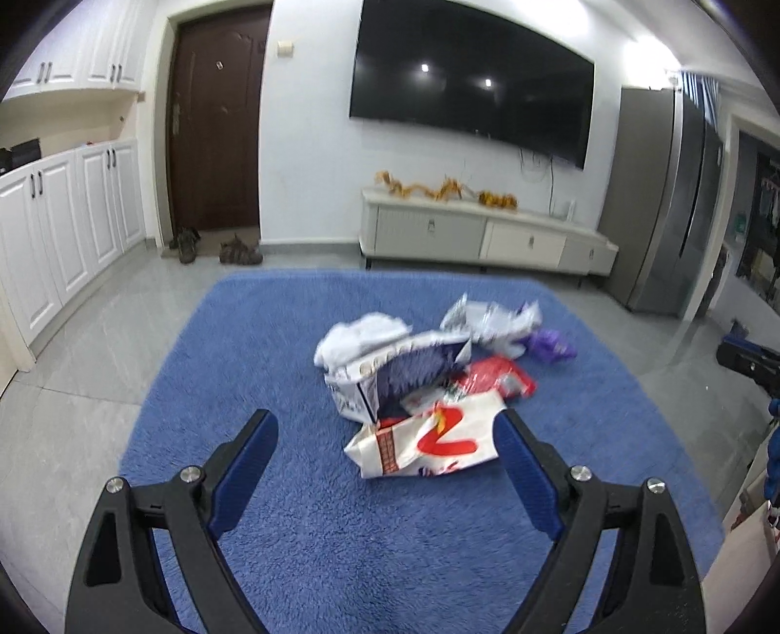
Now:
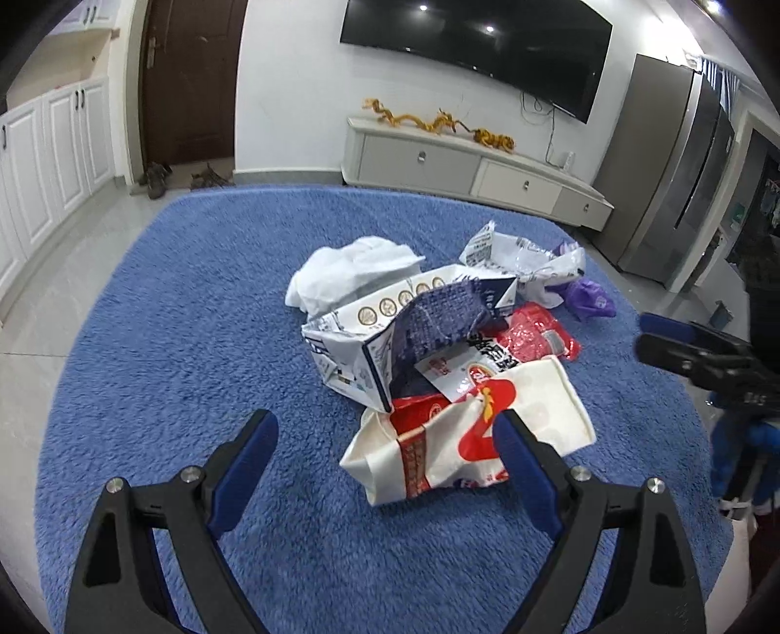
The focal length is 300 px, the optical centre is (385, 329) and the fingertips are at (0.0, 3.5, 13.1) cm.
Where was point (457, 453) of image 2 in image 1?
[416, 448]
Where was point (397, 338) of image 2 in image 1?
[380, 382]
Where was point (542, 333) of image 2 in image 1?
[499, 377]
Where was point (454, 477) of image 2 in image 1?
[416, 463]
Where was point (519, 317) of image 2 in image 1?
[481, 367]
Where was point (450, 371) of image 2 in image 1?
[421, 404]
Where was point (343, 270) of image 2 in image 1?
[352, 340]
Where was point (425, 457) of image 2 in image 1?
[394, 447]
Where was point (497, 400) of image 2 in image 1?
[449, 419]
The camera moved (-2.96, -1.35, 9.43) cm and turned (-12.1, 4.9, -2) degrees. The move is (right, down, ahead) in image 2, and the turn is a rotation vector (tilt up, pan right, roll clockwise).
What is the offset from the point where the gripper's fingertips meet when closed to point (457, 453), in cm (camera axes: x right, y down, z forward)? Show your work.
Same point in image 1: (416, 448)
Lens distortion: small
With the camera's turn undone = (416, 448) rotated by (12.1, -4.9, 2) degrees = (386, 380)
Parallax in y = 380 − 453 = -73 px
Pixels from centre = 380 − 329 = 51 px
Depth = (focal length × move down − pixels from centre × move ahead) ÷ parallax = (300 × (-1.35) − 51 × 9.43) ÷ (-73) = (-405 − 480.93) ÷ (-73) = -885.93 ÷ (-73) = 12.1 cm
Right of the camera ≈ 3.2 cm
Down from the camera ≈ 5.5 cm
From the fingertips = (right, down, depth) − fingertips = (3.2, 5.5, 12.1) − (0.0, 3.5, 13.1) = (3.2, 2.0, -1.0) cm
Would closing now pinch that exact spot? maybe
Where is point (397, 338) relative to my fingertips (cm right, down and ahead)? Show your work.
Same point in image 1: (380, 382)
Lens distortion: small
With the camera's turn undone = (380, 382) rotated by (12.1, -4.9, 2) degrees = (354, 318)
Parallax in x = 354 − 397 = -43 px
Pixels from centre = 354 − 385 = -31 px
Depth = (focal length × move right − pixels from centre × move ahead) ÷ parallax = (300 × (-2.96) − (-31) × 9.43) ÷ (-43) = (-888 − (-292.33)) ÷ (-43) = -595.67 ÷ (-43) = 13.9 cm
Right of the camera = (x − centre x) × depth ÷ focal length = (397 − 385) × 13.9 ÷ 300 = 0.6 cm
Down from the camera = (y − centre y) × depth ÷ focal length = (338 − 329) × 13.9 ÷ 300 = 0.4 cm
From the fingertips = (right, down, depth) − fingertips = (0.6, 0.4, 13.9) − (0.0, 3.5, 13.1) = (0.6, -3.1, 0.8) cm
Would closing now pinch that exact spot? no
